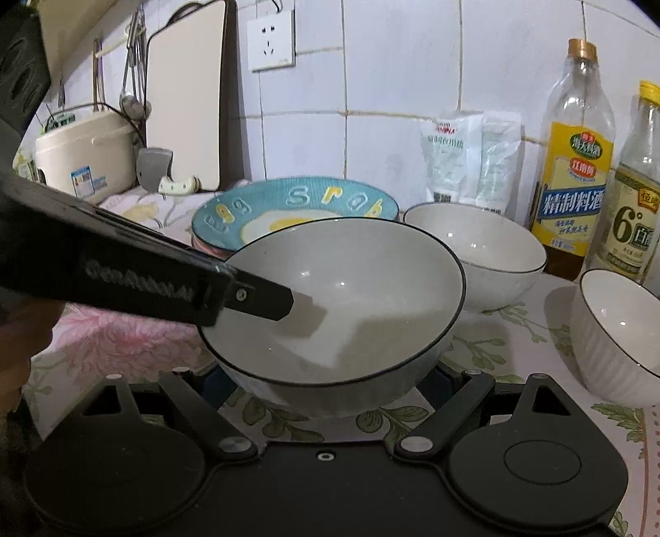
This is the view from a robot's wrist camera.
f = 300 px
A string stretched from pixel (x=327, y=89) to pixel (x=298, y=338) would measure 37 cm.
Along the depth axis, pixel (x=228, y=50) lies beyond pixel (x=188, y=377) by 29 cm.
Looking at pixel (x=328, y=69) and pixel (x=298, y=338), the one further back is pixel (x=328, y=69).
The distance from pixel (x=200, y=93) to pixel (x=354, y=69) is 27 cm.
